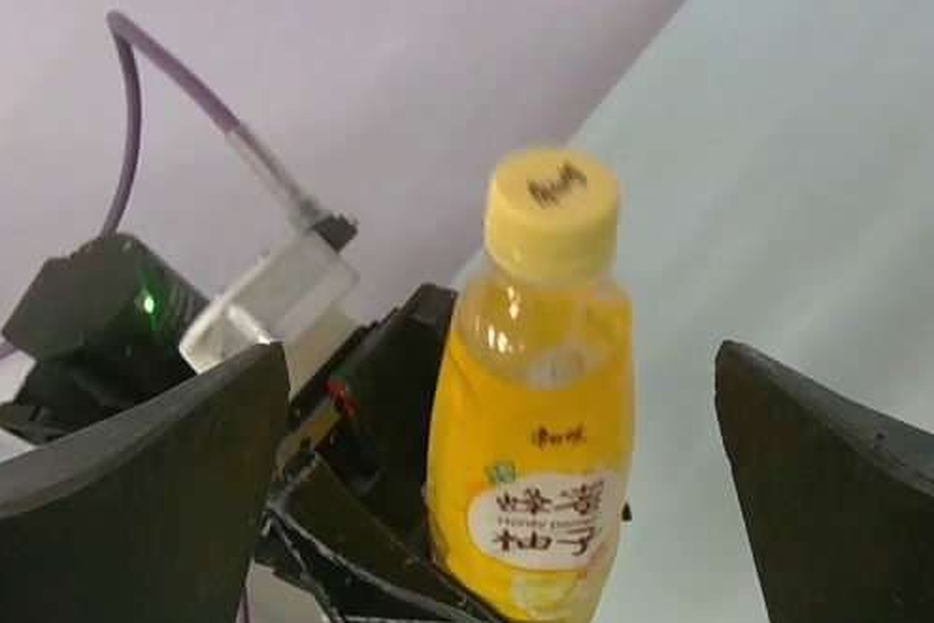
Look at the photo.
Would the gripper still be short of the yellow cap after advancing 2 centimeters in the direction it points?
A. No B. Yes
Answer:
B.
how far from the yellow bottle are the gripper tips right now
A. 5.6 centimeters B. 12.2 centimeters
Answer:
A.
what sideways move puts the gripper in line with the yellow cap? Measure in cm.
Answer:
1.2 centimeters to the right
